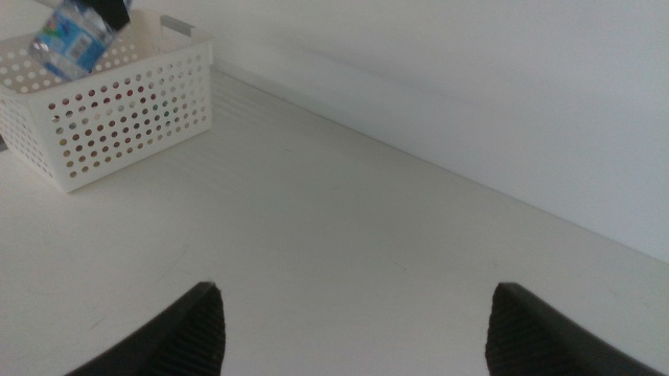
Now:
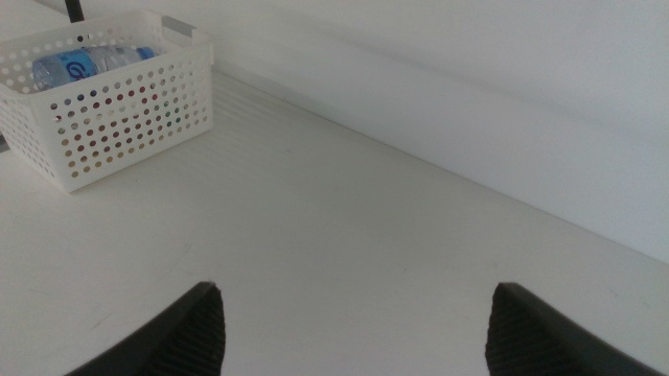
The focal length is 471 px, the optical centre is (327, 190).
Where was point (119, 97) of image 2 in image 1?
[118, 97]
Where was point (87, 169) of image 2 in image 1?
[85, 169]
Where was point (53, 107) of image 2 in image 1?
[51, 106]
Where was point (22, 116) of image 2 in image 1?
[20, 116]
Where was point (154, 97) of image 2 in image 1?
[152, 97]
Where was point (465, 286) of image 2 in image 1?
[465, 286]
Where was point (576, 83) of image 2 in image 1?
[576, 82]
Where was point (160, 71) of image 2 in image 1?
[159, 70]
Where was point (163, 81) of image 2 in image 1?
[162, 81]
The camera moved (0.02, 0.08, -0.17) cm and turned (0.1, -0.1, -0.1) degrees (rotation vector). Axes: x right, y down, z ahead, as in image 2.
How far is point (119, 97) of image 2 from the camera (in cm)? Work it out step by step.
Same point in image 1: (118, 97)
Lens distortion: small
With the camera's turn undone = (118, 97) rotated by (-0.1, 0.1, 0.1) degrees = (119, 98)
Parallax in y = 98 - 97 = 1 px, too small to triangulate
Depth ≈ 57.8 cm
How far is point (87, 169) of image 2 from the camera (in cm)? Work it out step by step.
Same point in image 1: (85, 169)
Lens distortion: small
With the camera's turn undone = (85, 169) rotated by (-0.1, 0.1, 0.1) degrees = (86, 169)
Parallax in x = 86 - 87 = -1 px, too small to triangulate
Depth ≈ 59.0 cm
